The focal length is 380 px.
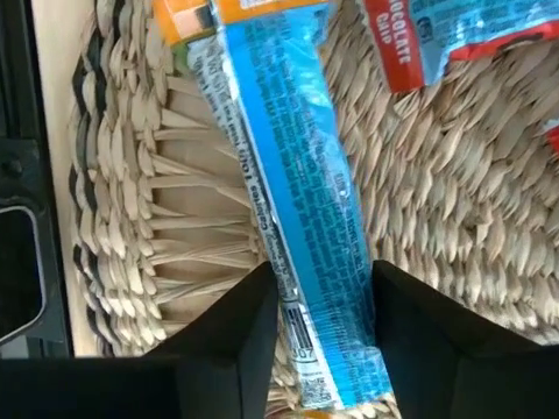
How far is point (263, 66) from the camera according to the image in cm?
8.5

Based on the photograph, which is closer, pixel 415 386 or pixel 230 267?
pixel 415 386

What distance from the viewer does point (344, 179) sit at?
92 mm

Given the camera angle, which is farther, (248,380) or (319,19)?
(319,19)

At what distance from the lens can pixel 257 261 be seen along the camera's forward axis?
0.129 metres

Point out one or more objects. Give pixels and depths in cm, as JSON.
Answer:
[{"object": "blue bar", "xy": [288, 198], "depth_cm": 9.1}]

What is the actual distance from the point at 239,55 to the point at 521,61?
0.071 meters

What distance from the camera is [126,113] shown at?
12.3 centimetres

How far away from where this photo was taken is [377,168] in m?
0.110

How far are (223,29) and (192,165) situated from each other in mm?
50

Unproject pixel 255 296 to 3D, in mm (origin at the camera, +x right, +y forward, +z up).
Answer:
(-5, 80, -18)

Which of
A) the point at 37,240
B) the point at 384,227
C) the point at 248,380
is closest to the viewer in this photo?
the point at 248,380

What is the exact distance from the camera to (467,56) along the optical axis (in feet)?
0.281

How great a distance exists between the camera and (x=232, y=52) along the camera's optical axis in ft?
0.278

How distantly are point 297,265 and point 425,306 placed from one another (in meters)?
0.032

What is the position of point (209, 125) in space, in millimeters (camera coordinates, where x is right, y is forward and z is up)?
(-22, 120, 27)

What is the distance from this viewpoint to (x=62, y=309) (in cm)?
15.2
